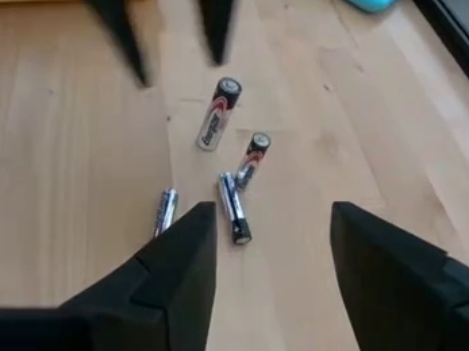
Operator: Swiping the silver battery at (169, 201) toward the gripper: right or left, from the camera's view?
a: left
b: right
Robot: b: right
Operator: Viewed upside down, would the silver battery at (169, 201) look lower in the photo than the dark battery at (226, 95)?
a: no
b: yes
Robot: a: no
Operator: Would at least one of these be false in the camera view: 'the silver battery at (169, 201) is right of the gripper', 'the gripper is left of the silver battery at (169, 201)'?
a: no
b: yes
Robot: b: yes
